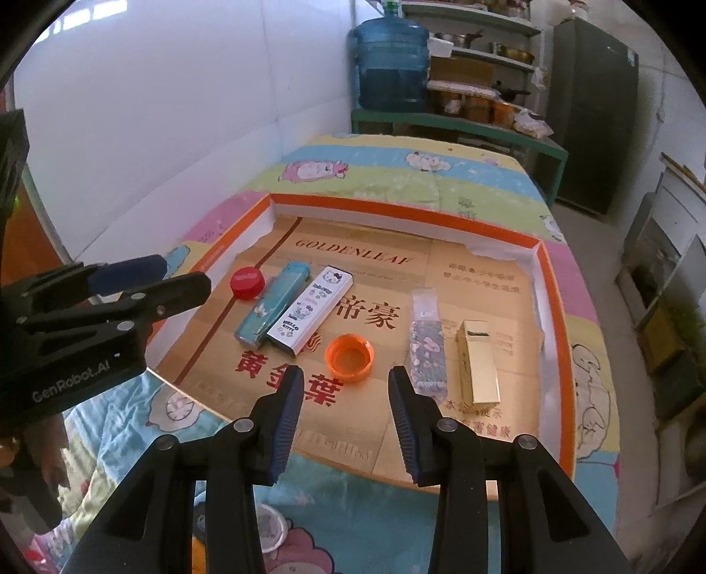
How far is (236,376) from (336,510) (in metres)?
0.11

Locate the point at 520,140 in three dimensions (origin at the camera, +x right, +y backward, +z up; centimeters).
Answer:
(59.2, -66.9, 55.6)

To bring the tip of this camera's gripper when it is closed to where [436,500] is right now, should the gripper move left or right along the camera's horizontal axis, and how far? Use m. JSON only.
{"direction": "right", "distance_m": 0.048}

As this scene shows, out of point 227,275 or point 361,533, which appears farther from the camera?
point 227,275

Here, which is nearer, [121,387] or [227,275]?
[121,387]

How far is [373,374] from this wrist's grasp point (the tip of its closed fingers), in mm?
45

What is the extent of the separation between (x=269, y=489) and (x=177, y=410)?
0.09 m

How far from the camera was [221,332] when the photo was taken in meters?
0.20

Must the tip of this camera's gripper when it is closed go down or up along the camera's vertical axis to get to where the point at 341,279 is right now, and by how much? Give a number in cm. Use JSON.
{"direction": "up", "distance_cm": 5.5}

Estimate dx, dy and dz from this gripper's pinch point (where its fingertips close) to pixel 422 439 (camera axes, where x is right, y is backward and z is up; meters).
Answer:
(0.021, 0.056, -0.005)

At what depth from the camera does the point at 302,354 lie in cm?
18.3

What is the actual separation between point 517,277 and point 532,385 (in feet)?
0.36

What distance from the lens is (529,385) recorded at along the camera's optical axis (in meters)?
0.15

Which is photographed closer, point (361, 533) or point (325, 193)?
point (361, 533)

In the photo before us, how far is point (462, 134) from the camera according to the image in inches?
53.56

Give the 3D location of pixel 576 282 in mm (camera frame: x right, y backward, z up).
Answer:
(253, -220, 23)

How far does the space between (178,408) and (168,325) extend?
7.1cm

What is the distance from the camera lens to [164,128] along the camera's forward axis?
22.8 cm

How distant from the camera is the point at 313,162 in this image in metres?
0.44

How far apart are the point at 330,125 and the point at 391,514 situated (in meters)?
0.85

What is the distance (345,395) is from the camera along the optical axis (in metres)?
0.16

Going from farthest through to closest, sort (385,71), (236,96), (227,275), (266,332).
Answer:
(385,71) > (236,96) > (227,275) > (266,332)

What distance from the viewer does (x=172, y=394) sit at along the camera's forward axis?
0.538 feet

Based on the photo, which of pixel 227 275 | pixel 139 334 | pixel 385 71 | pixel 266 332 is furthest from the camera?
pixel 385 71

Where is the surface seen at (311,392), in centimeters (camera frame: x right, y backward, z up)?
(-2.3, -16.5, -5.6)

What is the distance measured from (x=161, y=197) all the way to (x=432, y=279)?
12.97 inches

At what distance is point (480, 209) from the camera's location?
312 mm
